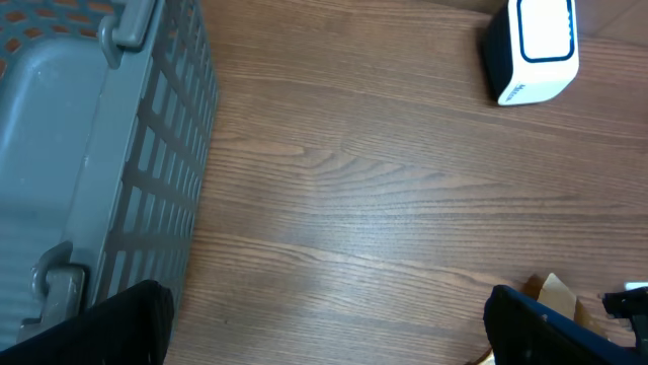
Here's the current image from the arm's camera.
How far off is the surface at [309, 292] from whoever took this picture? Measure in inches.
About 15.3 inches

Could you tell me how far apart the surface at [271, 249] and the surface at [325, 322] really are? Measure in inches.
About 4.2 inches

The surface at [271, 249] vs the surface at [495, 128], which is nearer the lens?
The surface at [271, 249]

Could you estimate how far the surface at [85, 175] is from the camera? Measure in inches.
About 5.8 inches

between the surface at [194, 183] and the surface at [396, 292] which is further from camera
The surface at [396, 292]

What's the camera's distance to the surface at [325, 322]? Measure in inches.
About 15.1 inches

